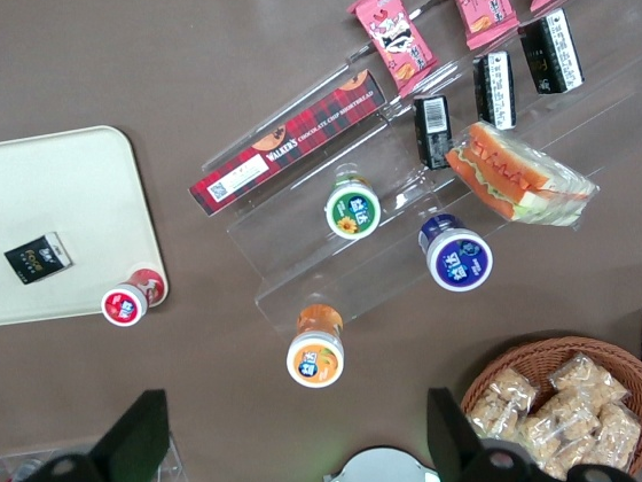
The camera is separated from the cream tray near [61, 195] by 63 cm.
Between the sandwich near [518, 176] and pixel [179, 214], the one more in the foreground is the sandwich near [518, 176].
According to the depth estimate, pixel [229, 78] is 57 cm from the camera.
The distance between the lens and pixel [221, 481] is 77 cm.
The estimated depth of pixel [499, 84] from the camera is 42 cm.
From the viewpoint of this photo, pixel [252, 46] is 56 cm away.
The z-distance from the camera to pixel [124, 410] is 73 cm.
